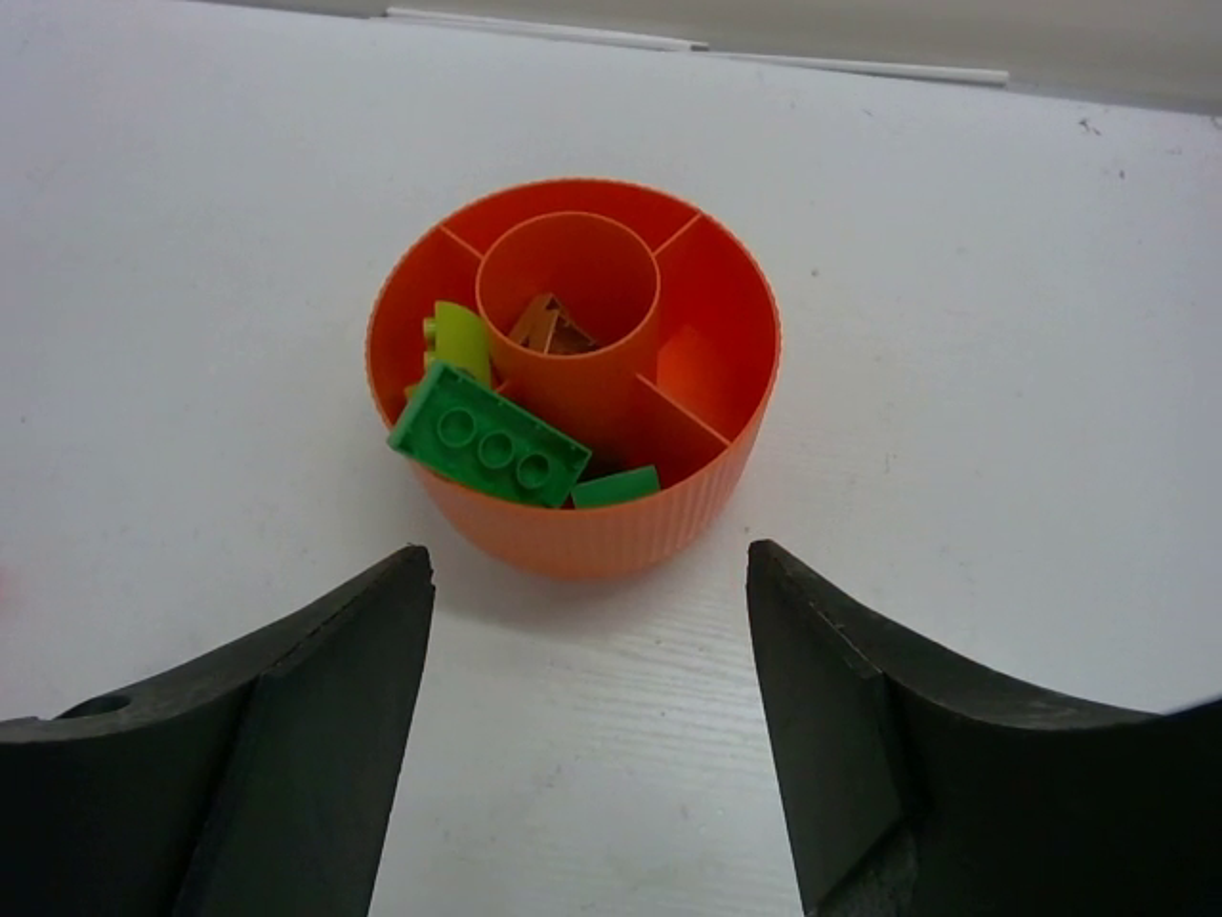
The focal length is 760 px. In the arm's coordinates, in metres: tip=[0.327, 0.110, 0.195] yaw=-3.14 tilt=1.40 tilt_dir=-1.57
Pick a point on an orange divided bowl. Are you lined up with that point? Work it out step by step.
Orange divided bowl: at (646, 272)
Going straight down, the gripper lands at: (614, 732)
Error right in the image: about 0.015 m
Error up in the image: about 0.130 m
Image right, in the arm's axes = (cos(yaw), sin(yaw)) = (cos(-3.14), sin(-3.14)) = (-1.000, -0.002)
Image up, in the arm's axes = (-sin(yaw), cos(yaw)) = (0.002, -1.000)
Move = error right * image right + error up * image up = 0.015 * (-1.000, -0.002) + 0.130 * (0.002, -1.000) = (-0.015, -0.130) m
New position = tip + move = (0.327, 0.110) + (-0.015, -0.130) = (0.312, -0.020) m
Length of the move = sqrt((-0.015)^2 + (-0.130)^2) = 0.131 m
Lined up (within 0.02 m)? 0.131 >= 0.02, so no
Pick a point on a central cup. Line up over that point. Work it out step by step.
Central cup: at (583, 258)
Going straight down, the gripper lands at: (614, 732)
Error right in the image: about -0.008 m
Error up in the image: about 0.148 m
Image right, in the arm's axes = (cos(yaw), sin(yaw)) = (cos(-3.14), sin(-3.14)) = (-1.000, -0.002)
Image up, in the arm's axes = (-sin(yaw), cos(yaw)) = (0.002, -1.000)
Move = error right * image right + error up * image up = -0.008 * (-1.000, -0.002) + 0.148 * (0.002, -1.000) = (0.008, -0.148) m
New position = tip + move = (0.327, 0.110) + (0.008, -0.148) = (0.335, -0.038) m
Length of the move = sqrt(0.008^2 + (-0.148)^2) = 0.148 m
Lined up to begin with (within 0.02 m)? 0.148 >= 0.02, so no
